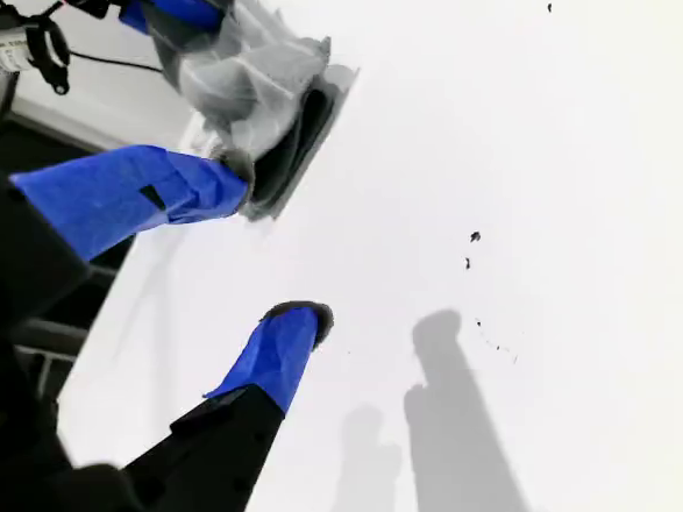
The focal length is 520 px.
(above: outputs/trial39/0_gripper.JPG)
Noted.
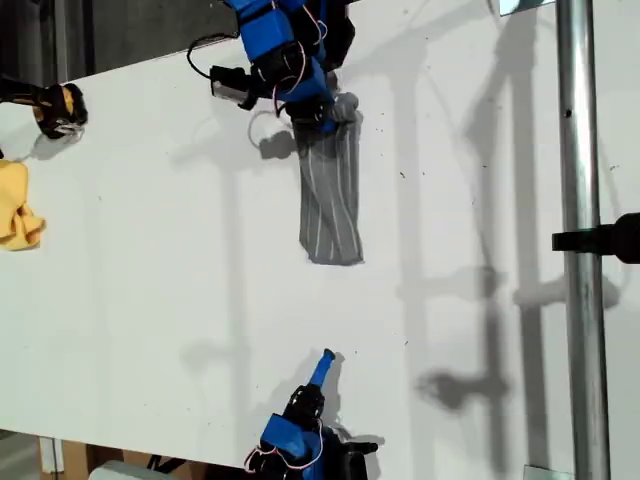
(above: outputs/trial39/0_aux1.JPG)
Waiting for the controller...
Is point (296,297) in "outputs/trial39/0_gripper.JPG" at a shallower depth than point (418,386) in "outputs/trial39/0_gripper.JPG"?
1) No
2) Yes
1
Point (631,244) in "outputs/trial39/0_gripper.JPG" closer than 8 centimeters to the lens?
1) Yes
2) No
2
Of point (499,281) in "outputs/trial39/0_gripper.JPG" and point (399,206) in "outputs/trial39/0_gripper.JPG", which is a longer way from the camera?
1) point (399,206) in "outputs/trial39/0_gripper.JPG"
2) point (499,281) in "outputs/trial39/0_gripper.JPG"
1
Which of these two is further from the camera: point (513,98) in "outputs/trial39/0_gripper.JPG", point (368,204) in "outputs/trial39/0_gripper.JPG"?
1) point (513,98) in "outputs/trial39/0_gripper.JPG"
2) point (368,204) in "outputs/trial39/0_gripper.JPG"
2
